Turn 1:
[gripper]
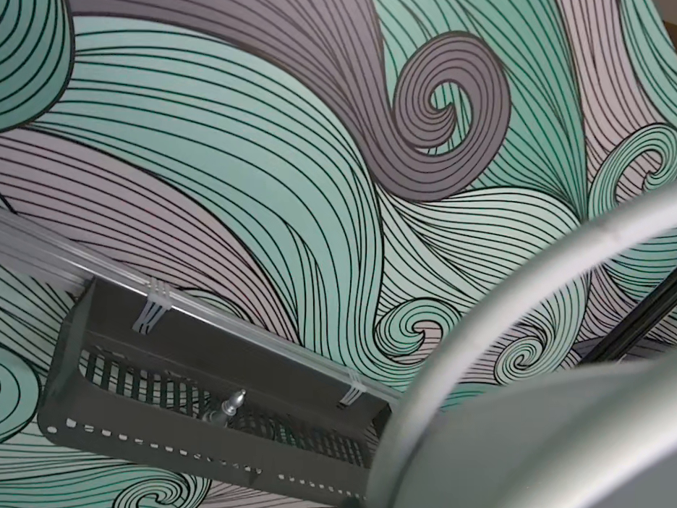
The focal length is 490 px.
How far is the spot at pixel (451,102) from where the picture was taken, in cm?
50.6 centimeters
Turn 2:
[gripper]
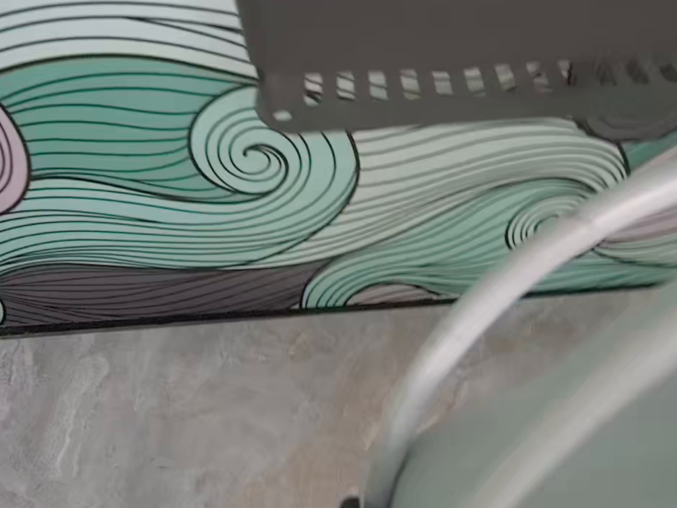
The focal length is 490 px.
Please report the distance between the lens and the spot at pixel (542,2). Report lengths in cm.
15.7 centimeters
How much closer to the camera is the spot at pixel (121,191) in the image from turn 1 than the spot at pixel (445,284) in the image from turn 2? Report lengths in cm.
7.7 centimeters
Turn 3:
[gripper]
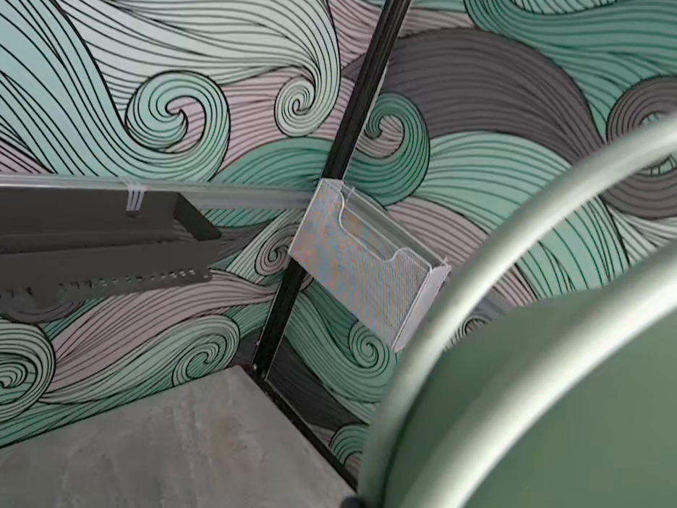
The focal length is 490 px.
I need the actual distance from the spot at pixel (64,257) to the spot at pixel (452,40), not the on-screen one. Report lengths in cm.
63.4 centimeters
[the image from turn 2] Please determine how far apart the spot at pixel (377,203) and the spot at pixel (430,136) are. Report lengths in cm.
8.4 centimeters
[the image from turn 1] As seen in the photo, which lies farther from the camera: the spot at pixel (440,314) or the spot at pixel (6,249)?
The spot at pixel (440,314)
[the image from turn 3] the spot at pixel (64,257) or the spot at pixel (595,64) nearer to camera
The spot at pixel (64,257)
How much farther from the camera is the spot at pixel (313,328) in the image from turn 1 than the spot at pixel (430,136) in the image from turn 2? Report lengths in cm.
21.5 centimeters
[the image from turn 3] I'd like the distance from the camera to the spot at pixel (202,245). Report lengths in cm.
60.9 centimeters
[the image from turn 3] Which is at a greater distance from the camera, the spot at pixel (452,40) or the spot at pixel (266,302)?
The spot at pixel (266,302)
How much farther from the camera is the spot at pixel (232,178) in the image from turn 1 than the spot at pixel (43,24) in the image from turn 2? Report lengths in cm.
15.2 centimeters
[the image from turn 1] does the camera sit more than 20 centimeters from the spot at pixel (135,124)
Yes
